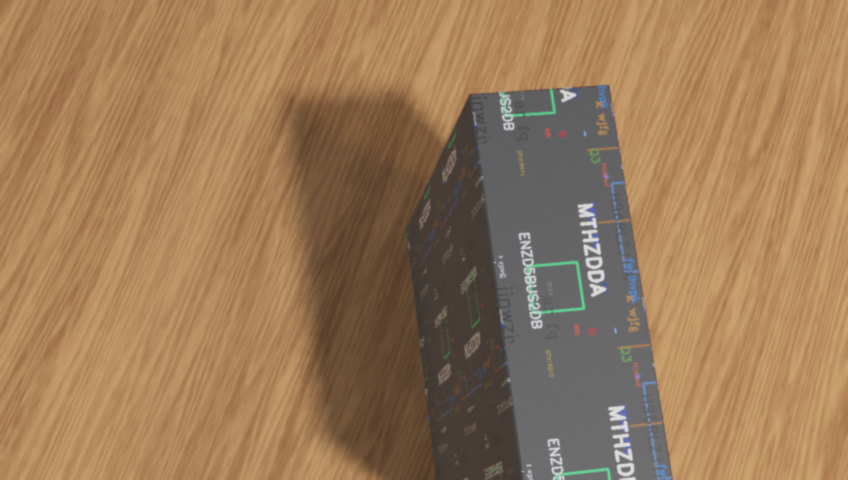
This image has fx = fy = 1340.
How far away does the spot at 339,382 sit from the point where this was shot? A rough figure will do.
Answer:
Approx. 73 centimeters
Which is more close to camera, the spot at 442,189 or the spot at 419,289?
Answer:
The spot at 442,189
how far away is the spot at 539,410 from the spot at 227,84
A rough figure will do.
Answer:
Approx. 33 centimeters
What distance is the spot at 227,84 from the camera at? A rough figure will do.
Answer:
Approx. 76 centimeters
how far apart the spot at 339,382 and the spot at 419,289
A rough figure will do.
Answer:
Approx. 7 centimeters
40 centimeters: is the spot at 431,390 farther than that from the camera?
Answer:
Yes
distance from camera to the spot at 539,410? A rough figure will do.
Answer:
Approx. 52 centimeters
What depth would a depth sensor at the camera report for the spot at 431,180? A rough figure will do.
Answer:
Approx. 66 centimeters
